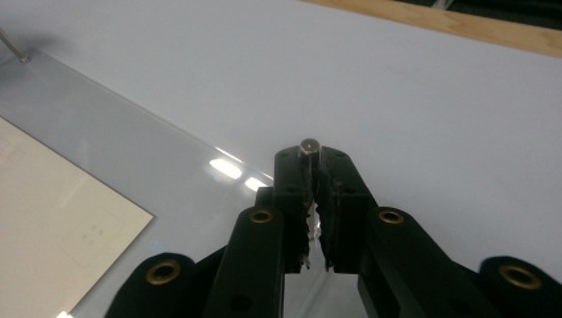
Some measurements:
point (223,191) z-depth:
16.3 centimeters
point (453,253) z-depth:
13.0 centimeters
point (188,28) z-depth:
27.8 centimeters
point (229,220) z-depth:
15.2 centimeters
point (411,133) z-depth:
17.3 centimeters
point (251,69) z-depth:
22.8 centimeters
